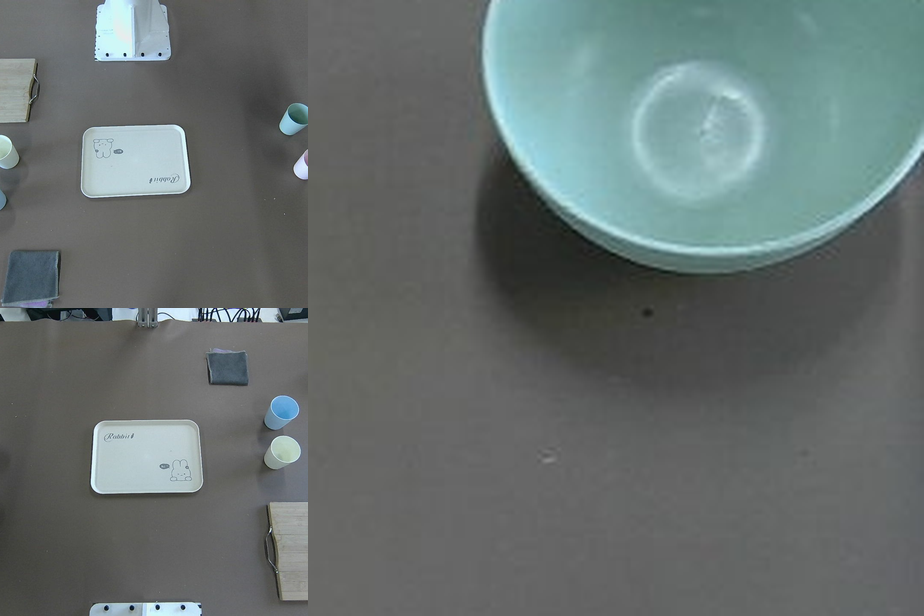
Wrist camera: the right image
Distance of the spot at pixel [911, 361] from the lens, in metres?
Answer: 0.440 metres
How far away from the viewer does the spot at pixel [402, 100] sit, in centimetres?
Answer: 47.2 centimetres
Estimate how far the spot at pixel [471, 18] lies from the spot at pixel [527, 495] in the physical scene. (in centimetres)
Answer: 17.6 centimetres
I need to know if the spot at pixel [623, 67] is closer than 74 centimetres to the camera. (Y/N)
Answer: Y
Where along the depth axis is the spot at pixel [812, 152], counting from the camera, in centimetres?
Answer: 45.1 centimetres
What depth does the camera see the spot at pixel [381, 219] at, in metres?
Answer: 0.455 metres
